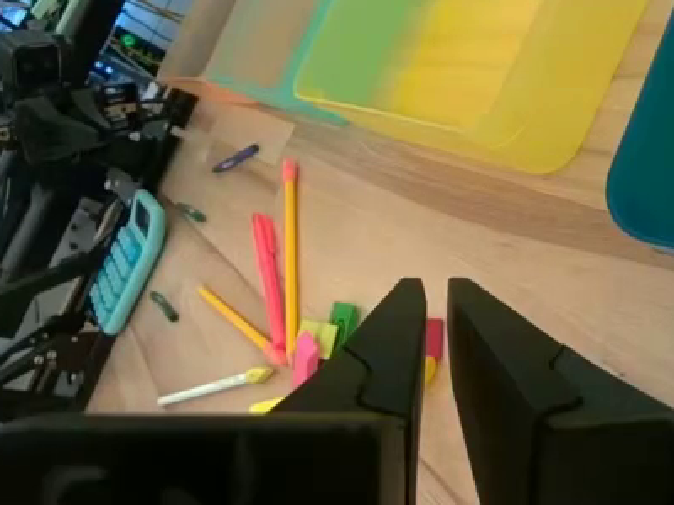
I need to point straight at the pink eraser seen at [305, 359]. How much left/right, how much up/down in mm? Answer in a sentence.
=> That's 63 mm left and 155 mm down.
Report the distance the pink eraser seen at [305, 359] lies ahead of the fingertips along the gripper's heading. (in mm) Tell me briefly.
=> Something like 190 mm.
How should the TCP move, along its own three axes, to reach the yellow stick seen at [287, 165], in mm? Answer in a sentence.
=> Move the gripper 97 mm left, 75 mm down and 342 mm forward.
